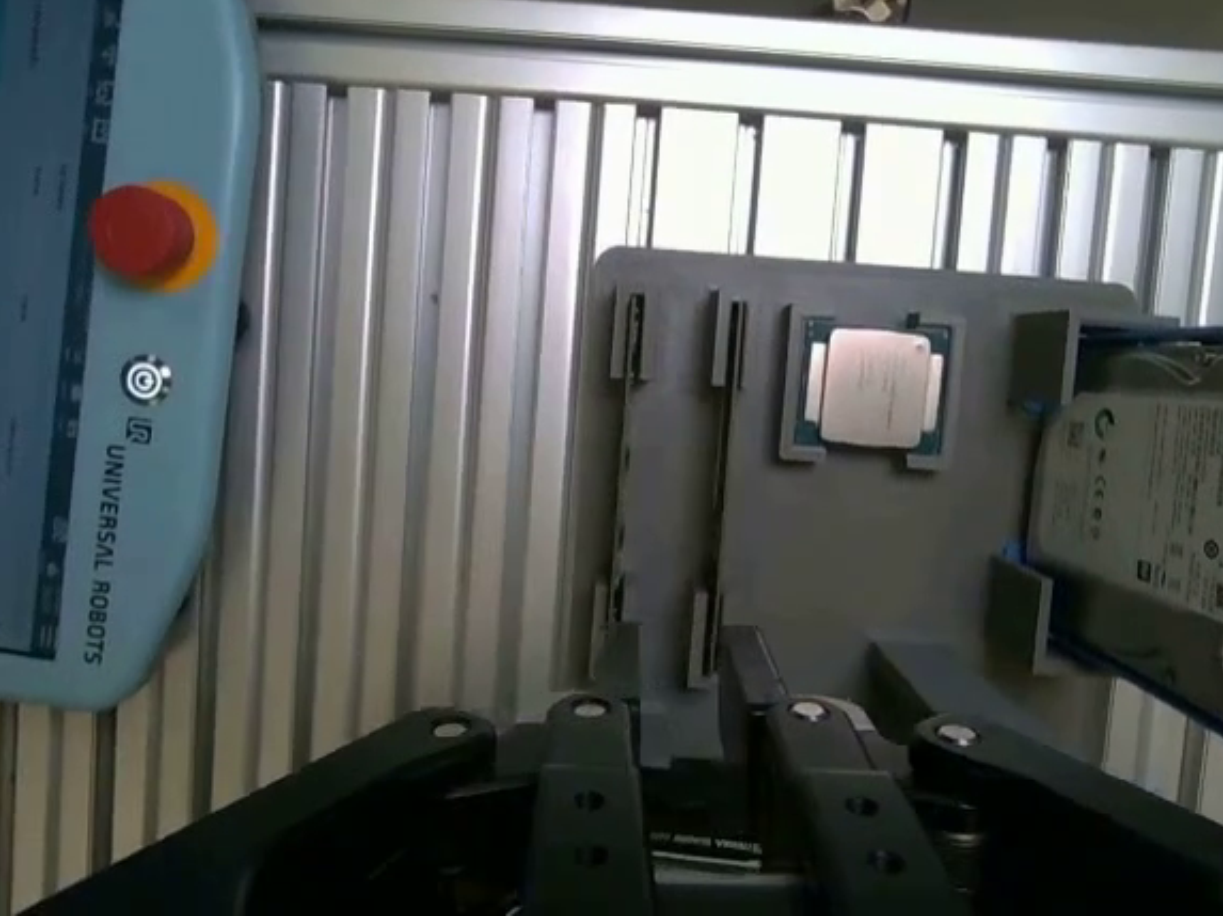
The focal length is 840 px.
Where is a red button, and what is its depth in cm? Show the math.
Position in the image: (141, 231)
Opposite edges: (140, 186), (140, 280)
Size in the image = 280 - 186 = 94 px
True size ≈ 3.0 cm
Distance = focal length · true size / size in the image = 840 · 3.0 / 94 = 26.8 cm
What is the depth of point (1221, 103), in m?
0.326
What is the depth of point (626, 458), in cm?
32.2
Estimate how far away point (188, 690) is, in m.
0.334
